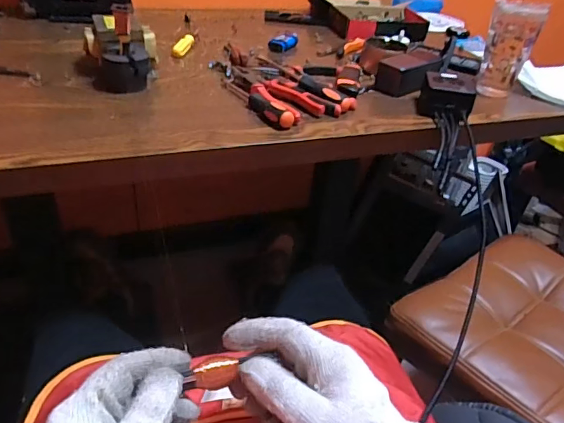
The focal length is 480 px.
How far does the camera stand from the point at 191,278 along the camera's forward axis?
1286mm

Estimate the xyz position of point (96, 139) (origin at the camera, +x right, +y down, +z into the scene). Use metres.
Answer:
(-0.225, -0.087, 0.587)

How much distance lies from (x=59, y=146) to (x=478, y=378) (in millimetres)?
673

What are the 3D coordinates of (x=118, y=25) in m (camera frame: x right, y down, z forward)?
(-0.222, -0.253, 0.662)

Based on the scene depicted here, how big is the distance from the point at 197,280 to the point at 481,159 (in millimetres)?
1068

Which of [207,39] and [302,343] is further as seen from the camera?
[207,39]

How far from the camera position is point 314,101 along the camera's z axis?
0.715 metres

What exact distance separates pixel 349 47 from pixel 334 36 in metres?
0.129

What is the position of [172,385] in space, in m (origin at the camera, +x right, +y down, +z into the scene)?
(-0.072, 0.116, 0.315)

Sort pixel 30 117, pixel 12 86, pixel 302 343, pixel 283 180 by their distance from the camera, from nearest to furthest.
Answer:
1. pixel 302 343
2. pixel 30 117
3. pixel 12 86
4. pixel 283 180

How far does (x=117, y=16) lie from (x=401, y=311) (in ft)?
2.057

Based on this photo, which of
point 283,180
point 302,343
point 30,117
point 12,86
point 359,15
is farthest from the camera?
point 283,180

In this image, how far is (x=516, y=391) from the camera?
2.291ft

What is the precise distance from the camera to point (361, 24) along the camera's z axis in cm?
100.9

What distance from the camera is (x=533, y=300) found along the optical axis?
0.878 m

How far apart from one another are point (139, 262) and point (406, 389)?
83.0 centimetres

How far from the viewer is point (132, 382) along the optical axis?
0.321 meters

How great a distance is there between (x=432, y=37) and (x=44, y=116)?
2.861 feet

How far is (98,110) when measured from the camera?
646mm

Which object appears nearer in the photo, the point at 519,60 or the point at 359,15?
the point at 519,60

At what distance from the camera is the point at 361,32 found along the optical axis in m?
1.008

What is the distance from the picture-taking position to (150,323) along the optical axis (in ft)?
4.087
